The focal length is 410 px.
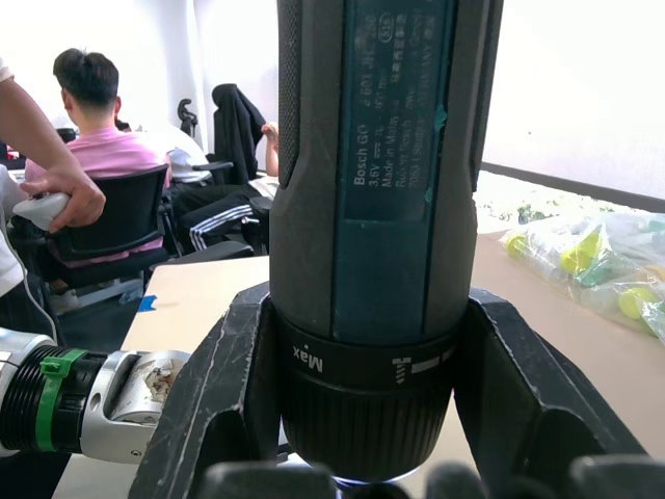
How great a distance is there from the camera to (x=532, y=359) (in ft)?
0.204

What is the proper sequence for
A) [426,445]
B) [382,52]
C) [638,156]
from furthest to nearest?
[638,156] → [426,445] → [382,52]

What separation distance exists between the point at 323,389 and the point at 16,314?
75.4cm

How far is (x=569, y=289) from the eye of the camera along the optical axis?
0.476 meters

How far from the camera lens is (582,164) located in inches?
34.29

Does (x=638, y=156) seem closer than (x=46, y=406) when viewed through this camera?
No

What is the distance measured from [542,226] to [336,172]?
1.928 ft

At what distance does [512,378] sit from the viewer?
6.1 cm

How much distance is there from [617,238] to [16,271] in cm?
85.3

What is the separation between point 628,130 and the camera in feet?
2.526

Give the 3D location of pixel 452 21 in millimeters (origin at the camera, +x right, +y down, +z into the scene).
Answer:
(17, -32, 58)

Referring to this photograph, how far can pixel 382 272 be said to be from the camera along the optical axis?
6.4 cm

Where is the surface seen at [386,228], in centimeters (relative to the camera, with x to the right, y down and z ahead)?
(0.8, -0.3, 6.2)

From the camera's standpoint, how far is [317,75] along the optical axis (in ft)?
0.194

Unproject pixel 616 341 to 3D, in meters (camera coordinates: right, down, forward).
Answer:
(0.277, 0.092, 0.389)

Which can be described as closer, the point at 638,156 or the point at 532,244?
the point at 532,244

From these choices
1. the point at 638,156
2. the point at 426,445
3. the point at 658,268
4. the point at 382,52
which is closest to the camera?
the point at 382,52

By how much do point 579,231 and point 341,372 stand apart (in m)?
0.553

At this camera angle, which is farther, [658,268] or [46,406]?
[658,268]

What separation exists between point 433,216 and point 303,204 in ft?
0.066

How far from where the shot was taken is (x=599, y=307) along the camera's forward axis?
17.17 inches

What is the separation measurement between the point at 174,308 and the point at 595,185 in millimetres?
844

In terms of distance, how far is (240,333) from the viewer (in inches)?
2.68
